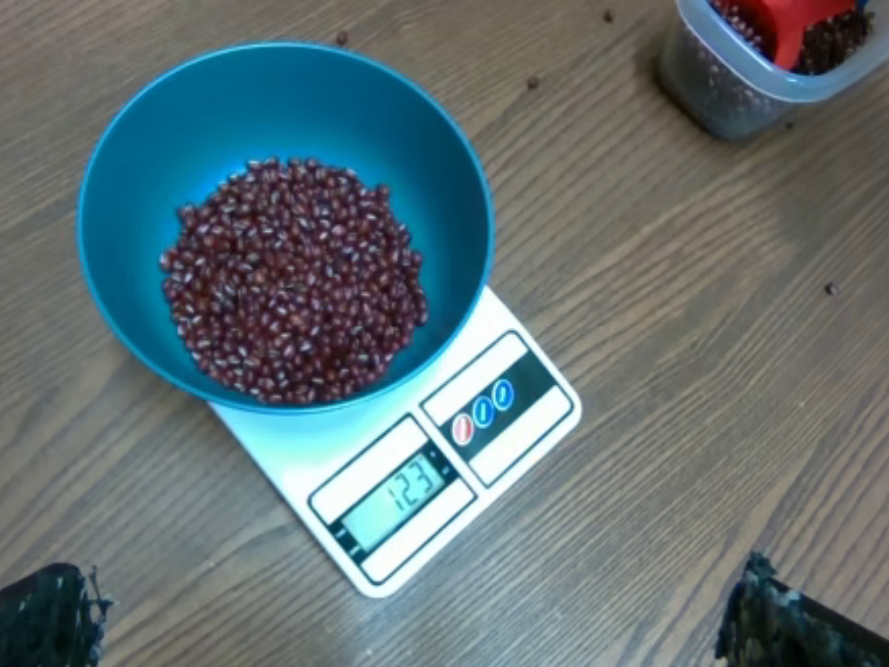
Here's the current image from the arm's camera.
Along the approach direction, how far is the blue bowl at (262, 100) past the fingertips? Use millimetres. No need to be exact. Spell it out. two hundred sixty-eight millimetres
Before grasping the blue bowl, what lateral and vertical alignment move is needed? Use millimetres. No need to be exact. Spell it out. seventy-four millimetres to the left / forty-nine millimetres up
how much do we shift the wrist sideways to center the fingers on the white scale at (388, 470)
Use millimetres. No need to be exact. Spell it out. fourteen millimetres to the left
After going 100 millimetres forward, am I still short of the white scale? yes
